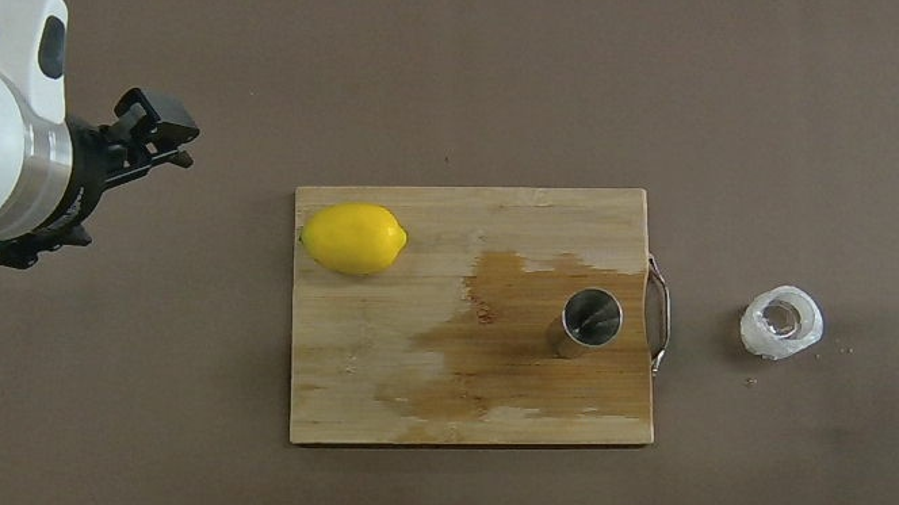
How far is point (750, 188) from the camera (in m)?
0.899
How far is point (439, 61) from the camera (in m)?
0.924
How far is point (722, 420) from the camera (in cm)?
87.4
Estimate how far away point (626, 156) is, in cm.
90.5
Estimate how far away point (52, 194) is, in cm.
49.5
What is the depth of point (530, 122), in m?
0.909
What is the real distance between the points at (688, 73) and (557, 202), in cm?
19.6
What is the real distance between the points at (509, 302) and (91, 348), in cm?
39.6
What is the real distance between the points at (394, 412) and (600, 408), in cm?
18.9
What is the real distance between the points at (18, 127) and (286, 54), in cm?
50.4
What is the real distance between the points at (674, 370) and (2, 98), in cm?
63.2
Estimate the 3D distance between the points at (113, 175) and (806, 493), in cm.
65.9
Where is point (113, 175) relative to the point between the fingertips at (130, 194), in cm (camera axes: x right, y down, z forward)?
1.8, 0.1, -8.7
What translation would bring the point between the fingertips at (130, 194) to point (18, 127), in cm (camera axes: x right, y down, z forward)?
2.1, 0.1, -22.3
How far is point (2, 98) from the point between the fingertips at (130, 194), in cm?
22.8
